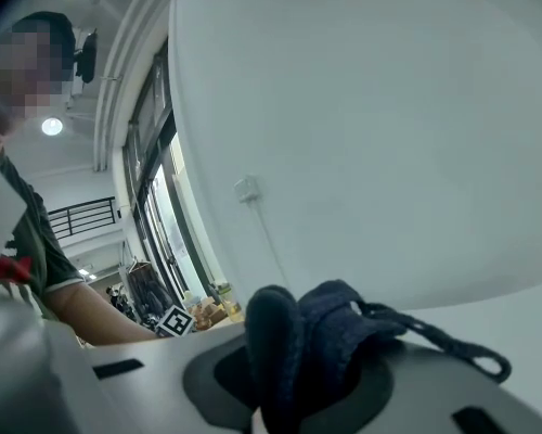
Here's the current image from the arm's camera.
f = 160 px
Q1. Please report the distance between the lens and point (208, 258). [centimeters] Tell me briefly.
A1. About 164.3 centimeters.

Q2. So how far away from us is point (224, 165) in this picture (centimeters)? Tell me briefly.
A2. It's about 73.9 centimeters away.

Q3. Point (345, 241) is how far from the camera (centimeters)? Tell me briefly.
A3. Approximately 45.6 centimeters.

Q4. From the camera, how far is point (145, 234) (centimeters)? Tell me briefly.
A4. The depth is 287.7 centimeters.

Q5. Who is nearer to the camera, point (310, 127) or point (281, 254)? Tell me briefly.
A5. point (310, 127)

